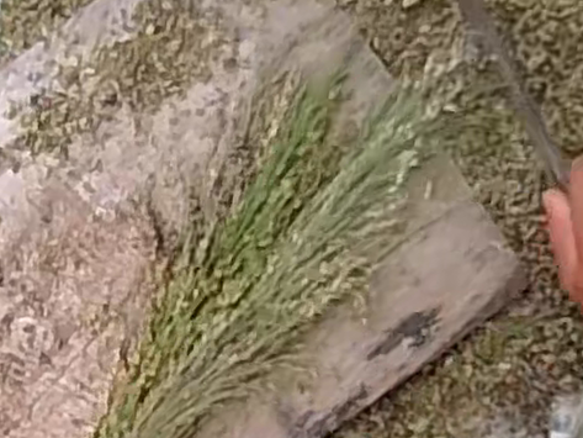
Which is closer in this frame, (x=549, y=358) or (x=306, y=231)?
(x=306, y=231)

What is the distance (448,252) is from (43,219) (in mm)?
252

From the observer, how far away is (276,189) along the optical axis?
0.515 metres

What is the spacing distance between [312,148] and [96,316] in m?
0.169

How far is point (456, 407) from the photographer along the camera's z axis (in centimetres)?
56.1

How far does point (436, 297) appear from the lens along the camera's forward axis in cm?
53.0

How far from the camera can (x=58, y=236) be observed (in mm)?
526

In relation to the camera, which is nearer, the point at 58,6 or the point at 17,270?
the point at 17,270

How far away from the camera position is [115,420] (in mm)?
478

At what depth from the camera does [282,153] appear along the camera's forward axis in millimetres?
517

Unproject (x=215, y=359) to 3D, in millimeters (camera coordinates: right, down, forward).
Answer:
(-45, 82, 493)

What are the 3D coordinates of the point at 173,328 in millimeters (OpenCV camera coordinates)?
(-69, 64, 488)

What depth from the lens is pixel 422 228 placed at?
0.535m

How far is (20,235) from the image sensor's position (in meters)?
0.525

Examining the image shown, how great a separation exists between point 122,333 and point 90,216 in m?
0.076

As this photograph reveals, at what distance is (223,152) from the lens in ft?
1.740

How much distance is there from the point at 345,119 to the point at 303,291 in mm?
110

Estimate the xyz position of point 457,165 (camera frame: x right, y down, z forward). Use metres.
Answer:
(0.102, -0.032, 0.544)

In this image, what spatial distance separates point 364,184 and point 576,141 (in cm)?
13.4

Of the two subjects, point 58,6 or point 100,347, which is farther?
point 58,6

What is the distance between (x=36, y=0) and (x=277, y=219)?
0.769 ft
